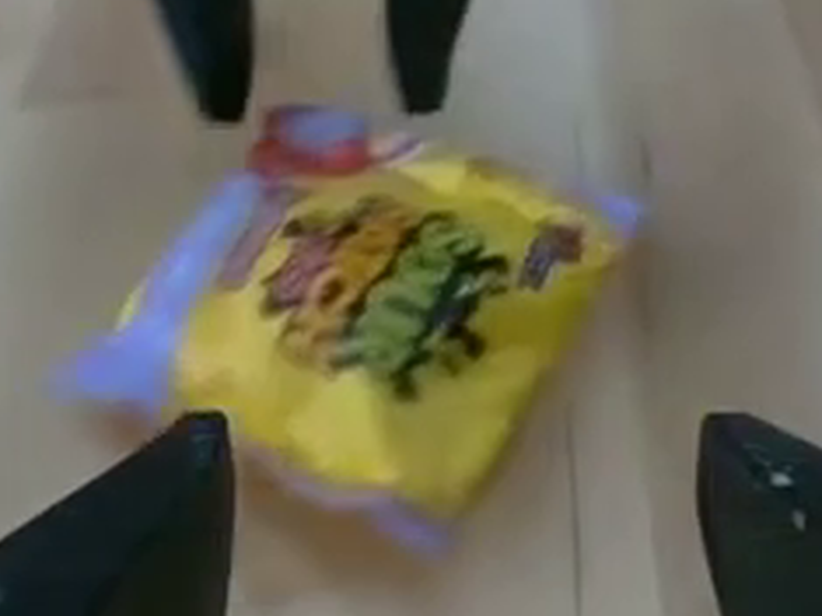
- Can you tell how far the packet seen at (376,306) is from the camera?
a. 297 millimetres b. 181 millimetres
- b
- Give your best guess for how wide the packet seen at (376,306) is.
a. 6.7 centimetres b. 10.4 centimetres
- a
